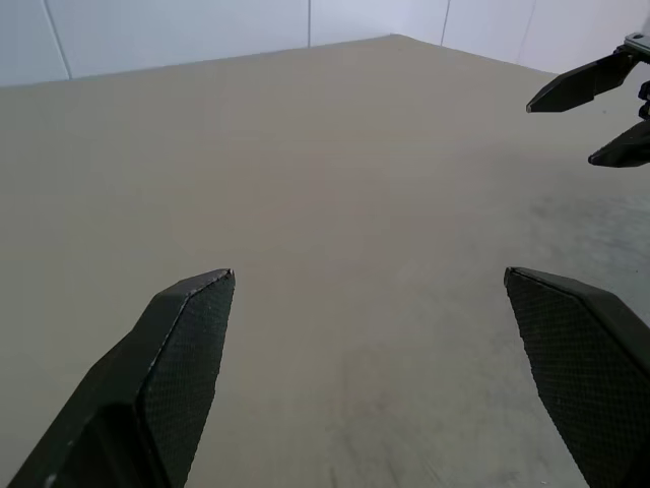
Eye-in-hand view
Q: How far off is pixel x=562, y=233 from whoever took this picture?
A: 27.8 centimetres.
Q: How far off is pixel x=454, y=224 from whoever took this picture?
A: 28.0 centimetres.
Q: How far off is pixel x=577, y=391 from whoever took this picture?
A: 7.3 centimetres.
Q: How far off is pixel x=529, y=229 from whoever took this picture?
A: 27.9 centimetres.
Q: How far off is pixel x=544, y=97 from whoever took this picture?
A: 27.8 centimetres.
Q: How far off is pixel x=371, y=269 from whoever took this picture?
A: 24.1 centimetres.
